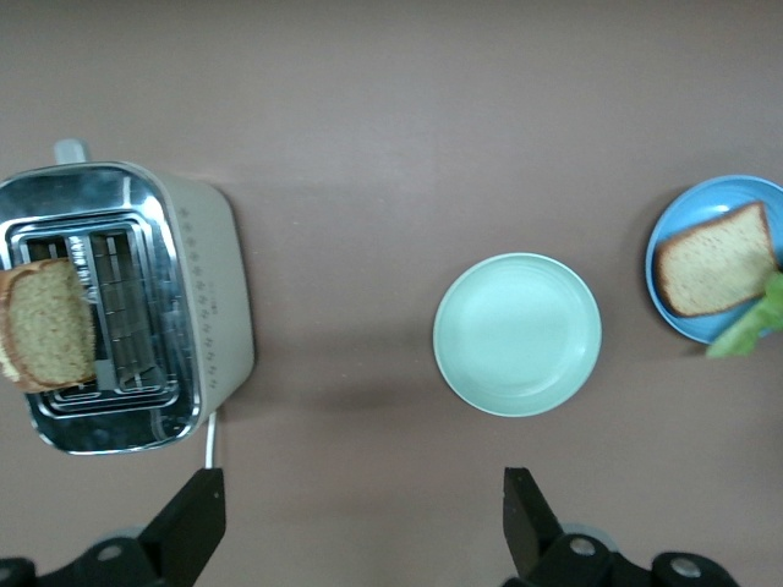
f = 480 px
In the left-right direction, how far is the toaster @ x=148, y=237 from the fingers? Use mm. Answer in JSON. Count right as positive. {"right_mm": -191}
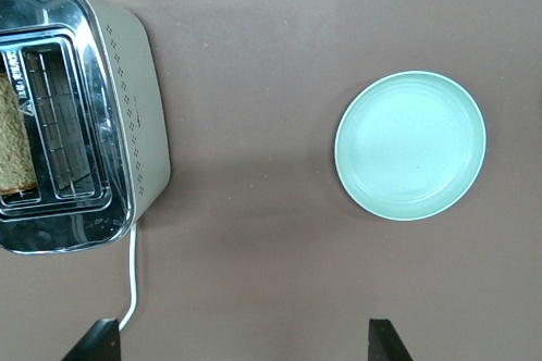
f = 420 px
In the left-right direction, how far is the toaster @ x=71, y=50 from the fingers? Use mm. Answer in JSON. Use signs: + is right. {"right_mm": -163}
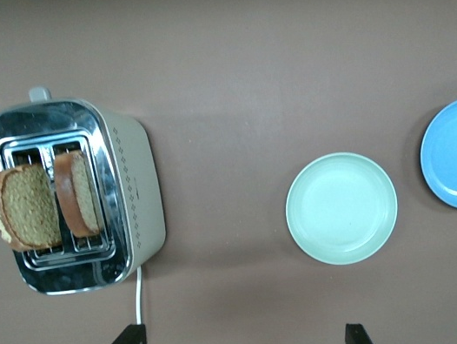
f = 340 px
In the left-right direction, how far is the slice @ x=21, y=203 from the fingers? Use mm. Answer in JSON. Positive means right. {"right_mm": -287}
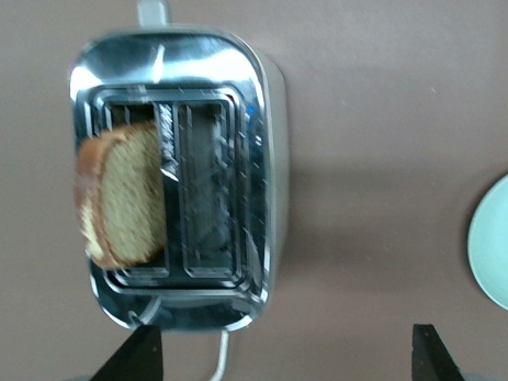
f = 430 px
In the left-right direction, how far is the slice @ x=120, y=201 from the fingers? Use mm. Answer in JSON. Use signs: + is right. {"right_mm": -132}
